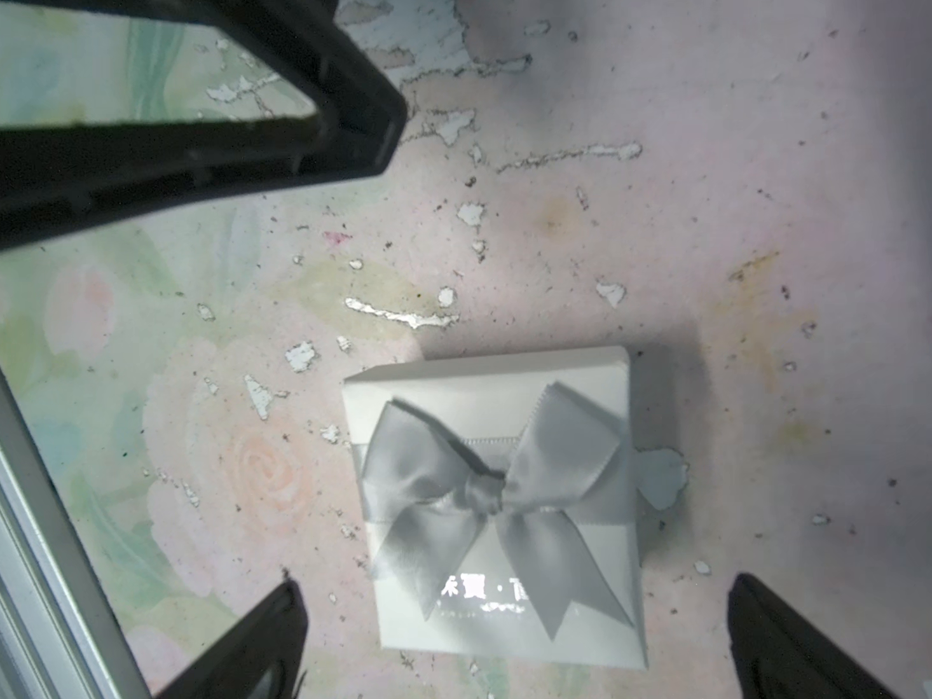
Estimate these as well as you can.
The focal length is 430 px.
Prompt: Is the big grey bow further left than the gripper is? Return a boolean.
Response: true

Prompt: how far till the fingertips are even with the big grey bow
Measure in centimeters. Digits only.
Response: 2.0

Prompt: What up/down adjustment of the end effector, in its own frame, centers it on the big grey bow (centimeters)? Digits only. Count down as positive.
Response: -1.0

